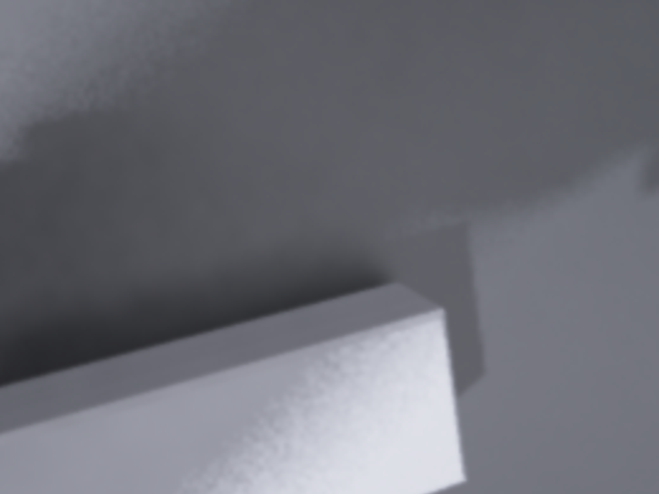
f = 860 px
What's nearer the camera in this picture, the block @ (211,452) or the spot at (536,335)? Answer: the block @ (211,452)
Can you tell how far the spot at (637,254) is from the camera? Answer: 18.3 cm
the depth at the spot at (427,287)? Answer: 16.7 cm
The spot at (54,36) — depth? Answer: 13.5 cm
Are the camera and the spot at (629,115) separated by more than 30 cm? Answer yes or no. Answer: no
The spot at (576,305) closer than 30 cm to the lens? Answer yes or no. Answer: yes
